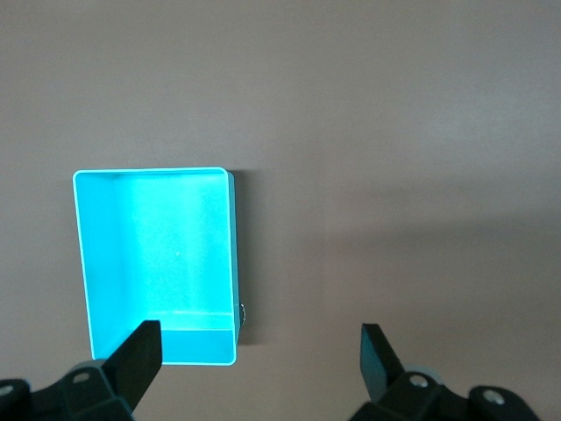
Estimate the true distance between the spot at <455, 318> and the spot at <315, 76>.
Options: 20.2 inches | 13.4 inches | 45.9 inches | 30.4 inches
20.2 inches
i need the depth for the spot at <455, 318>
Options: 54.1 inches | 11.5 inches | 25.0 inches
25.0 inches
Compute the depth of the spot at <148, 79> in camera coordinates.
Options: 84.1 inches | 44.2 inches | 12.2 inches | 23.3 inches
23.3 inches
